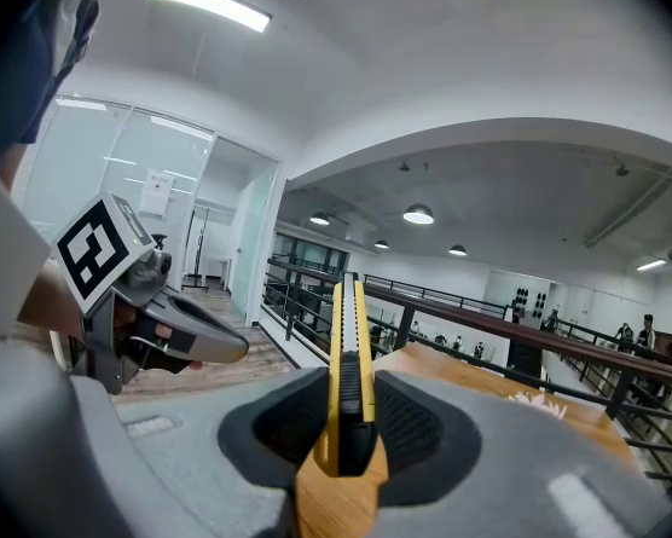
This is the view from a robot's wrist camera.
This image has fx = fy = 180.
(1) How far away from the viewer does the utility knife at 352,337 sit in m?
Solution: roughly 0.13m
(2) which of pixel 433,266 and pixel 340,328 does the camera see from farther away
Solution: pixel 433,266
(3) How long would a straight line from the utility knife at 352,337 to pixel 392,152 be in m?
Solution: roughly 1.75m
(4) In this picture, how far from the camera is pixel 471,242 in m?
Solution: roughly 4.80m
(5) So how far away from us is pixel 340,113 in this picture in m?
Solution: roughly 1.89m
